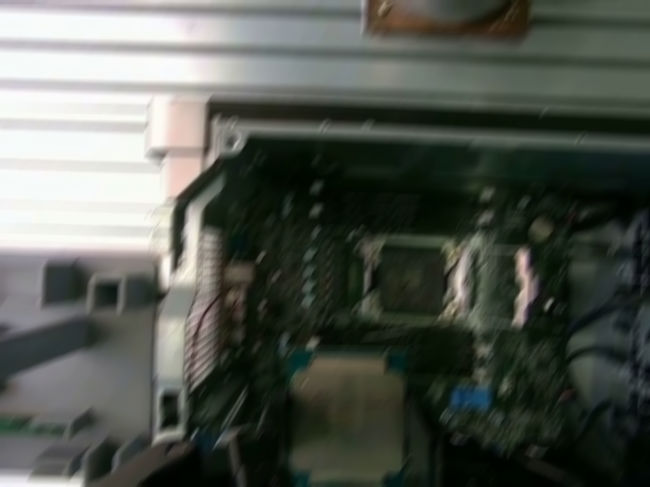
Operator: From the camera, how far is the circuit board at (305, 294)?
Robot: 36.1 cm
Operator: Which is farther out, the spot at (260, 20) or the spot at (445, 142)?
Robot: the spot at (260, 20)
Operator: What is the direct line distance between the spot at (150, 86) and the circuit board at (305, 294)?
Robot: 25.2 cm
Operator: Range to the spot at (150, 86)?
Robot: 39.0 cm
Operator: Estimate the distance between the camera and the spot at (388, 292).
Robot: 35.9 cm
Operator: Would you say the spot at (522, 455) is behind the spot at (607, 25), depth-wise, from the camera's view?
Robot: no
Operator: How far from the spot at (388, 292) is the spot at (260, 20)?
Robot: 28.9 cm
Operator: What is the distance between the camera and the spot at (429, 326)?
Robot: 36.0 cm
